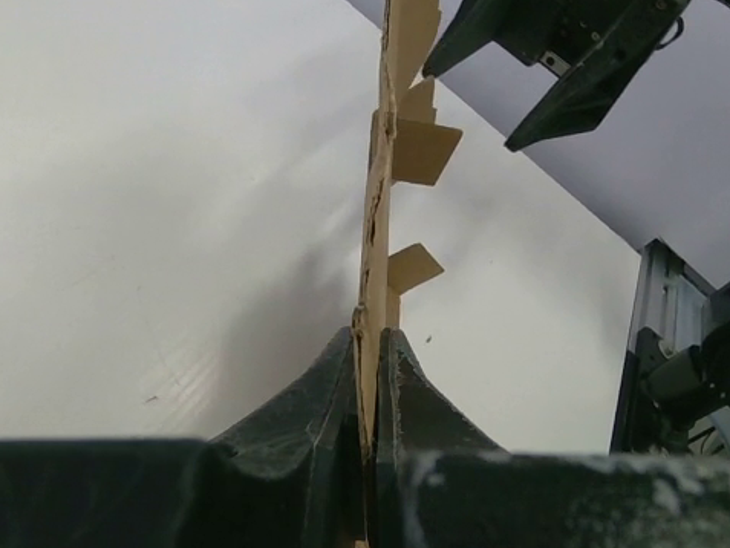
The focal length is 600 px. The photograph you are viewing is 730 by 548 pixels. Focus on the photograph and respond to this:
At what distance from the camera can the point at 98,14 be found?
51.5cm

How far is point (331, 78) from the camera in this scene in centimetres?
64.6

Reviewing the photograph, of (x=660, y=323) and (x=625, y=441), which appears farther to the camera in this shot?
(x=660, y=323)

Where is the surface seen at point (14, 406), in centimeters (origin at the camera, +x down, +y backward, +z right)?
(6.5, -30.2, -17.2)

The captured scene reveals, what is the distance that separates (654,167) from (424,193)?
1.148 ft

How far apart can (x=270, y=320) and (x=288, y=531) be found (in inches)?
14.32

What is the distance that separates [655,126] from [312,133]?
1.453 ft

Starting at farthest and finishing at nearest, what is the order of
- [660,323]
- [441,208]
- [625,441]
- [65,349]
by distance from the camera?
1. [660,323]
2. [441,208]
3. [625,441]
4. [65,349]

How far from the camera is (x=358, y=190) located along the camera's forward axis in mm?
548

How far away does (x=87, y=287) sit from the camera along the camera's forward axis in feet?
1.18

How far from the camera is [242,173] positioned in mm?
485

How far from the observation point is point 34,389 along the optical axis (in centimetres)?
31.1

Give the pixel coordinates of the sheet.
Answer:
[383,189]

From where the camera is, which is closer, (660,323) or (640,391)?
(640,391)

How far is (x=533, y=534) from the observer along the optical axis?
0.101 ft

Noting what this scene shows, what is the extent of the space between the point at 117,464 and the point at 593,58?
0.37m

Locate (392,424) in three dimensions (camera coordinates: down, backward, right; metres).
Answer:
(0.021, -0.085, 0.004)

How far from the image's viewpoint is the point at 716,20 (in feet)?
2.11
